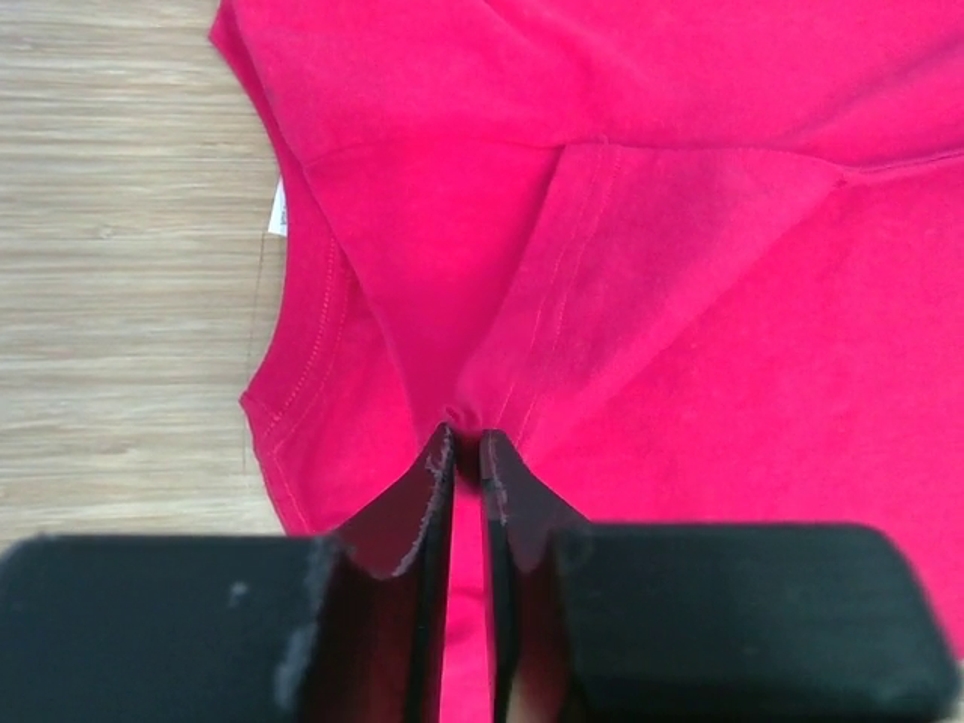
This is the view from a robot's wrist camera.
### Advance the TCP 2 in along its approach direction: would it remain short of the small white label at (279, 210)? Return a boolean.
True

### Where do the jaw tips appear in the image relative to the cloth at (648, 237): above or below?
Below

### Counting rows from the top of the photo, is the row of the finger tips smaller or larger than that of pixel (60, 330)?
Larger

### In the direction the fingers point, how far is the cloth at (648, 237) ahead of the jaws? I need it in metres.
0.109

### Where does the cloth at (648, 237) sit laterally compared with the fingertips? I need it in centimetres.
7.1 right

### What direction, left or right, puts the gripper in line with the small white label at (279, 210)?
left

